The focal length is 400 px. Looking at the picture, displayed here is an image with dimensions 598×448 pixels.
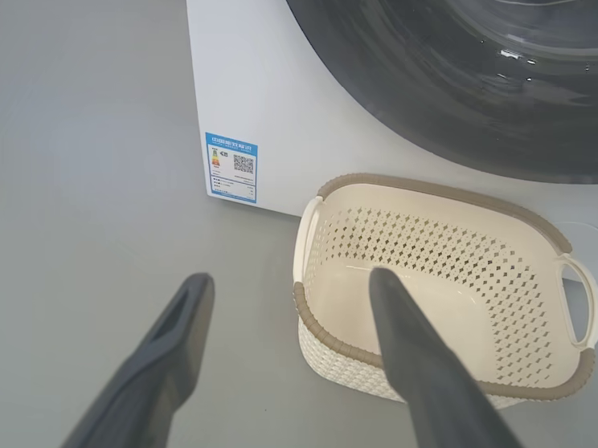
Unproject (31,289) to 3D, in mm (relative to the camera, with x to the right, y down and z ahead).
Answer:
(-311, 77, 460)

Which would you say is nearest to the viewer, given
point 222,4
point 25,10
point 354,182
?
point 222,4

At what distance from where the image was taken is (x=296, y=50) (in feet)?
1.204

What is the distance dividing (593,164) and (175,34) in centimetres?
81.6

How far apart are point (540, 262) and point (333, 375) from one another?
26.1 cm

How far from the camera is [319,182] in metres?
0.496

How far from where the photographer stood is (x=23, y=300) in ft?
1.483

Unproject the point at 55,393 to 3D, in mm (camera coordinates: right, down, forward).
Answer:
(-244, 170, 396)

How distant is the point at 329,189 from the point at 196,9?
0.222m

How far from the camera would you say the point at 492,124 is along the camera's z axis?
34.3cm

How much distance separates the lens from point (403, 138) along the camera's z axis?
0.420m

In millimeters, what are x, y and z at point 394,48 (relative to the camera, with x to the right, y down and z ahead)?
(77, -143, 318)

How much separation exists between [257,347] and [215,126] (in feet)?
0.845

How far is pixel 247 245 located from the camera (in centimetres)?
53.4

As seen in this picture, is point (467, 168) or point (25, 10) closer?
point (467, 168)

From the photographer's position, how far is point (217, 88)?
421mm

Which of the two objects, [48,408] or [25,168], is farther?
[25,168]

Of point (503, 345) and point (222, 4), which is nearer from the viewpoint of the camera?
point (222, 4)

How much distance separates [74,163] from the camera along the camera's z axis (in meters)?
0.588

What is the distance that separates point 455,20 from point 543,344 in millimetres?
329

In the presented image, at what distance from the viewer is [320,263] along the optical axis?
1.666ft

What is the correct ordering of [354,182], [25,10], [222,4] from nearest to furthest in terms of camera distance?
1. [222,4]
2. [354,182]
3. [25,10]

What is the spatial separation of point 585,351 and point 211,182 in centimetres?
45.3
